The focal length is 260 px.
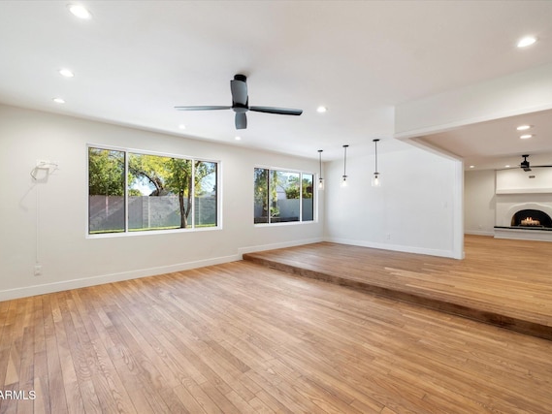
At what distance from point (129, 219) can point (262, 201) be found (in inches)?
127

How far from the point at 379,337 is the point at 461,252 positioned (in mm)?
4286

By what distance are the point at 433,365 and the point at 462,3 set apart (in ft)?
9.19

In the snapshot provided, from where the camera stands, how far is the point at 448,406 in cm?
174

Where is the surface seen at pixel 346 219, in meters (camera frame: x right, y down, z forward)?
(2.18, 0.39, 7.92)

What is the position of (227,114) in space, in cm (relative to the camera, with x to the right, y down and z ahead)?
(-76, -144, 405)

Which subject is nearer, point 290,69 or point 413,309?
point 290,69

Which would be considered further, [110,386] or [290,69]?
[290,69]

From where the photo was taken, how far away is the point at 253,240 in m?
6.66

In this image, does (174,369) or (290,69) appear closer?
(174,369)

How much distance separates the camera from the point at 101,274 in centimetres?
443

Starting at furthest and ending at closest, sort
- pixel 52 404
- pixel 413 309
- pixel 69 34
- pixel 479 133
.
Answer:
pixel 479 133, pixel 413 309, pixel 69 34, pixel 52 404

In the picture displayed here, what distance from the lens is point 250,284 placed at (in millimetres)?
4461

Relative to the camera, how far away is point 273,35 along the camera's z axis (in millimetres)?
2176

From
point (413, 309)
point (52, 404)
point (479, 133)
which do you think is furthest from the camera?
point (479, 133)

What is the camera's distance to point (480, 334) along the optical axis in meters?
2.73

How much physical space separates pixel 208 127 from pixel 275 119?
130 centimetres

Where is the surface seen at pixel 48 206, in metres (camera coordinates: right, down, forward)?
(-3.50, -0.01, 3.98)

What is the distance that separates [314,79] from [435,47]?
1166 millimetres

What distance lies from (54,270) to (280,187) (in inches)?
206

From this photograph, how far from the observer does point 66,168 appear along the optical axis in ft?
13.6

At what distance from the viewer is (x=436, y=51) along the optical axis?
2379 mm

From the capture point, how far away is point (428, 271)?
4.62 meters
